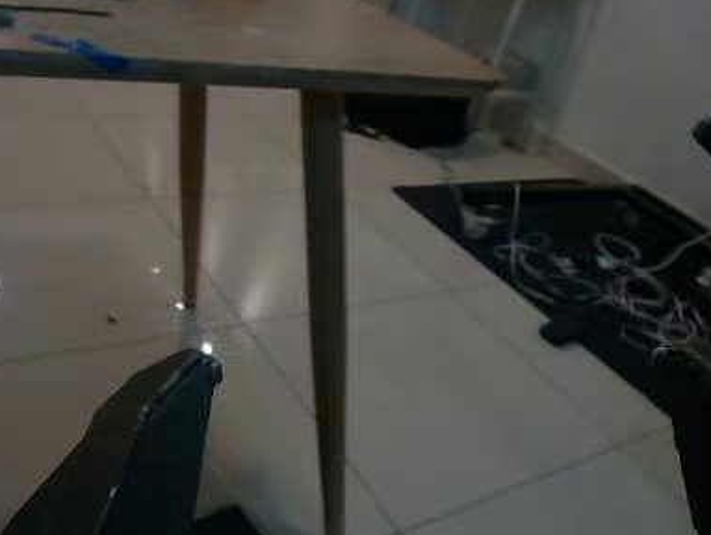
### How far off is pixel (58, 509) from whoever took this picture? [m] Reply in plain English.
I'd say 0.07m.

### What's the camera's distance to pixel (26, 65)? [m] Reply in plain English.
Estimated at 0.54m.

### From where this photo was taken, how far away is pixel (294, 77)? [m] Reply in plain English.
About 0.64m.

